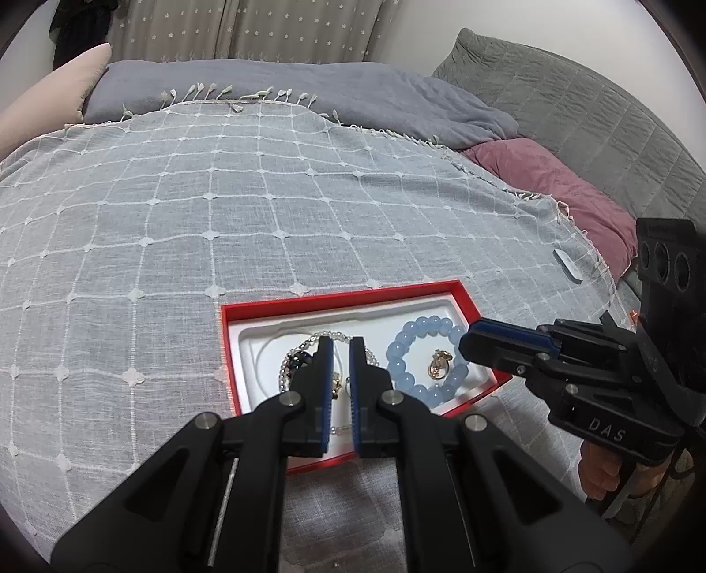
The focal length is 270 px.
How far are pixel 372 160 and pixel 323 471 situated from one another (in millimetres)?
494

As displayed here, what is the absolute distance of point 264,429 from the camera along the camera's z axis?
0.065 metres

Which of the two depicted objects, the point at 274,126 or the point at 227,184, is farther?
the point at 274,126

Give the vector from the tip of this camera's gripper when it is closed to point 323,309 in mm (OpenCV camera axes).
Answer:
(-11, -15, 37)

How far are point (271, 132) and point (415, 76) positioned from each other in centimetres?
101.5

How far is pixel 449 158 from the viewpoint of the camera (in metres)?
0.658

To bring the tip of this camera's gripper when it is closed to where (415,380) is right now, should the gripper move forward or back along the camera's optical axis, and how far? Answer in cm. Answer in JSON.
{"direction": "forward", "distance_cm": 3.0}

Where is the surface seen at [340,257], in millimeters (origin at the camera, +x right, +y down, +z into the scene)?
(-1, -20, 271)

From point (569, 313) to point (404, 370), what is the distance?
0.389m

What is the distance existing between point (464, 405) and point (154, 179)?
40.6 centimetres

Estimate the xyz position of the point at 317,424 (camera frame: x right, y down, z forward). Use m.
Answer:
(-0.007, 0.043, 0.071)

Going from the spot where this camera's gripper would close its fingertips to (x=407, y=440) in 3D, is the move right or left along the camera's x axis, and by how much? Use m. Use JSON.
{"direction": "right", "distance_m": 0.018}

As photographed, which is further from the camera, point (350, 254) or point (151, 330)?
point (350, 254)

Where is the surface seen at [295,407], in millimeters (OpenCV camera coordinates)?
(-14, 39, 75)

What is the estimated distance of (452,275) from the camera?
0.307 meters

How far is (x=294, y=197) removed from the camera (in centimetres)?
32.2

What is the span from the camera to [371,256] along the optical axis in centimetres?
28.6

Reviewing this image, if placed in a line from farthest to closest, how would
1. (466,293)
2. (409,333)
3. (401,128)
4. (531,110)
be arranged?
(531,110) → (401,128) → (466,293) → (409,333)

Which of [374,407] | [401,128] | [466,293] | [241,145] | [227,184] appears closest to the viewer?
[374,407]

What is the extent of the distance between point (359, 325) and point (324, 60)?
2.356m

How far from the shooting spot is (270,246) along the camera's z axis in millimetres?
254

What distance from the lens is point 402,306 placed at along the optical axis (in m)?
0.188

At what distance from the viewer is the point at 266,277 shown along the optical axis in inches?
8.93

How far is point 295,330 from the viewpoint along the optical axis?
0.161 metres

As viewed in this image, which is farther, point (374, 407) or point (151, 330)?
point (151, 330)

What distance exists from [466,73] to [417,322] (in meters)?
1.548

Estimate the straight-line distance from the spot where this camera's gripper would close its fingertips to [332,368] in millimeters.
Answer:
33
